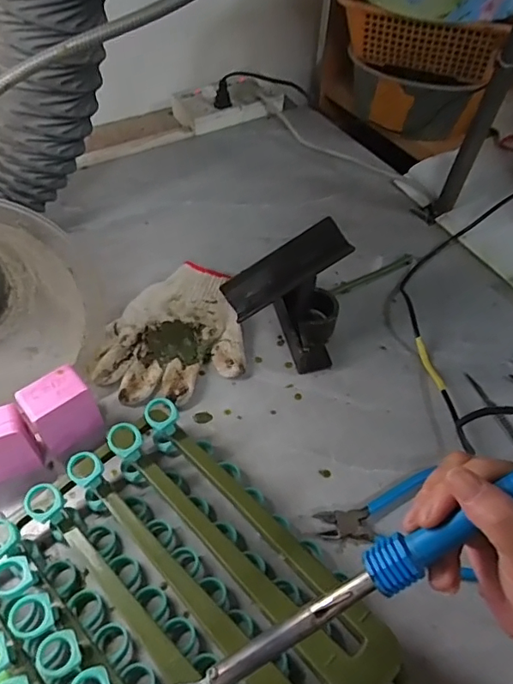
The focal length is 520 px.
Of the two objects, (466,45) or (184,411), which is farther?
(466,45)

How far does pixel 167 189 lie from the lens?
763 mm

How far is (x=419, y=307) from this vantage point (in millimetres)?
605

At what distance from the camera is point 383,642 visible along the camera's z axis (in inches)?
13.89

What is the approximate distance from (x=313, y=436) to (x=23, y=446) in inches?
10.30

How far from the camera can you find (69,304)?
19.24 inches

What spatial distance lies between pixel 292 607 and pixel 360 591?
0.10 m

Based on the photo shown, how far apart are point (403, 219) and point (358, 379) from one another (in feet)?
0.99

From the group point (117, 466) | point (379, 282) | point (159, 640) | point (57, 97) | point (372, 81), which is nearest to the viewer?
point (159, 640)

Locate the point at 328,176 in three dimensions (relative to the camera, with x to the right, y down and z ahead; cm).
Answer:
(10.8, -24.9, 78.0)

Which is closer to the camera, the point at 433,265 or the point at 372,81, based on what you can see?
the point at 433,265

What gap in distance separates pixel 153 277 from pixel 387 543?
47.9cm

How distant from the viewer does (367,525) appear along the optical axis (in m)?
0.45

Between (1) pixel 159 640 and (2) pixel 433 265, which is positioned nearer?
(1) pixel 159 640

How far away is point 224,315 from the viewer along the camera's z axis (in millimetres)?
590

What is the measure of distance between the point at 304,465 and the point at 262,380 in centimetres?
10.7

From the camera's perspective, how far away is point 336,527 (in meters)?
0.45

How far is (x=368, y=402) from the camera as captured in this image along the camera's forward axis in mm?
534

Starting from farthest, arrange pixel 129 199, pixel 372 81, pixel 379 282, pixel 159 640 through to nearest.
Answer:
1. pixel 372 81
2. pixel 129 199
3. pixel 379 282
4. pixel 159 640

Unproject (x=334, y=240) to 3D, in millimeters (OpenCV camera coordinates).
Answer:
(78, -102, 519)

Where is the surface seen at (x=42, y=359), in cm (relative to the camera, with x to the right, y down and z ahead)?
(-21.0, 1.7, 50.9)

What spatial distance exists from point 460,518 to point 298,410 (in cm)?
26.3

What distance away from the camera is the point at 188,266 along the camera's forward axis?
616 mm
